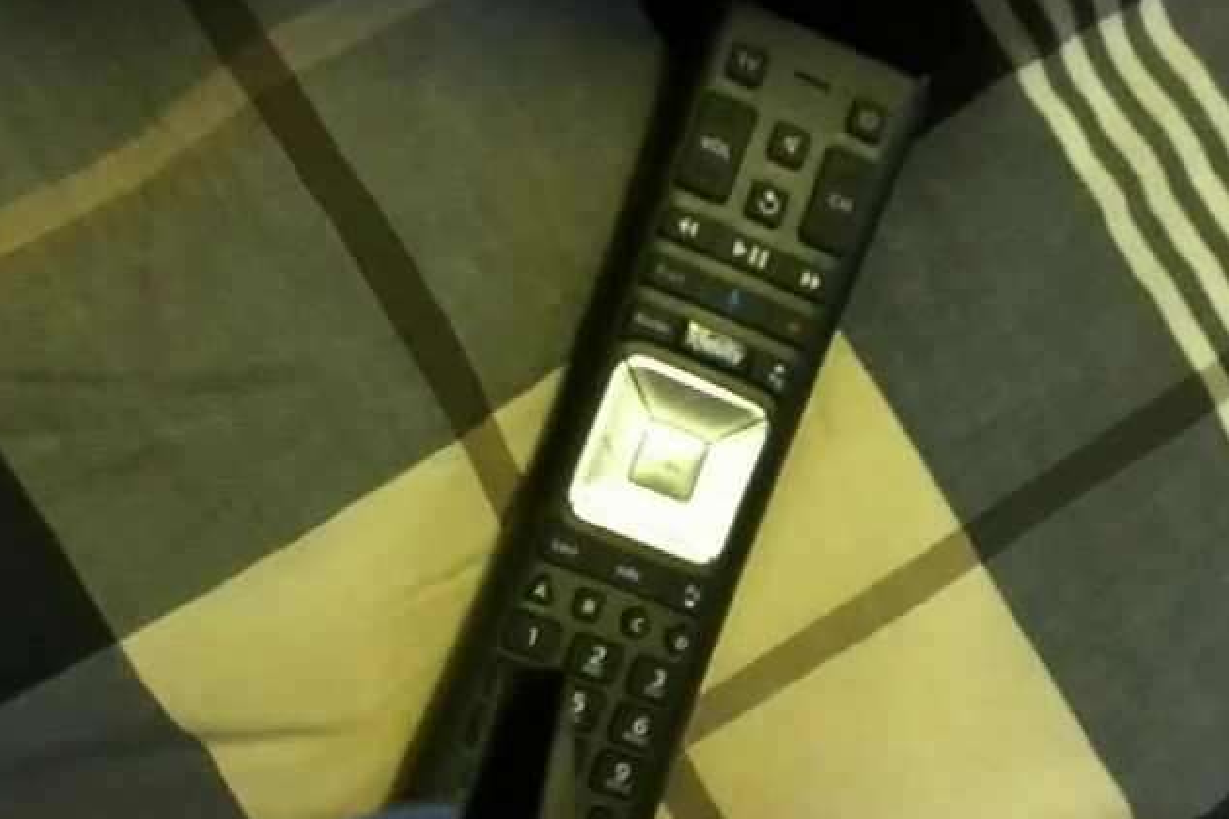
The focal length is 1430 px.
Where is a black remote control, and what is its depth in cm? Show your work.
Position in the image: (699, 351)
Endpoints: (551, 413), (767, 494)
Span in pixels = √((767 - 551)² + (494 - 413)²) = 231 px
Real span ≈ 4.5 cm
Depth = focal length × real span / span in pixels = 1430 × 4.5 / 231 = 27.9 cm
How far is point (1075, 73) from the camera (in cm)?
30.2
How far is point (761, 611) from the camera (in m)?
0.293
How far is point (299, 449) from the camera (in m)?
0.274
